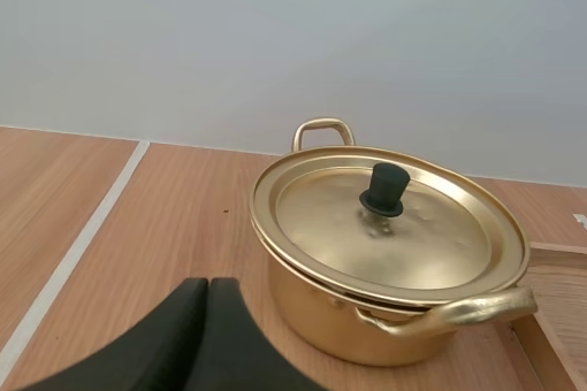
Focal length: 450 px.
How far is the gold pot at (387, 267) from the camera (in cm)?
24.4
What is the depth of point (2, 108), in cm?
48.8
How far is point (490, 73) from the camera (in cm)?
42.9
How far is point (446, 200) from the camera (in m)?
0.31
